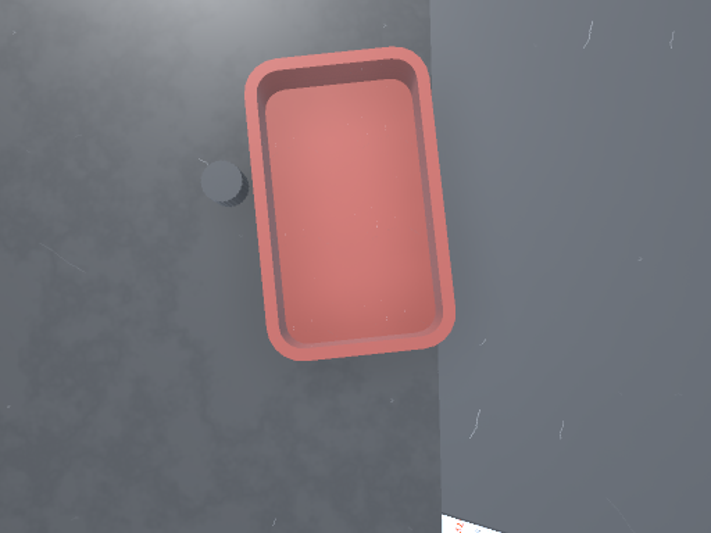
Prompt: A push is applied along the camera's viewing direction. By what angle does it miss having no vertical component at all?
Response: approx. 87 degrees

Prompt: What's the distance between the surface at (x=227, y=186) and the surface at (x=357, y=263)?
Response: approx. 94 millimetres

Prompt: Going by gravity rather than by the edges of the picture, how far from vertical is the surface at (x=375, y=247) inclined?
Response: approx. 90 degrees

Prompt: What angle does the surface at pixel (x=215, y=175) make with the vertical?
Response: approx. 90 degrees

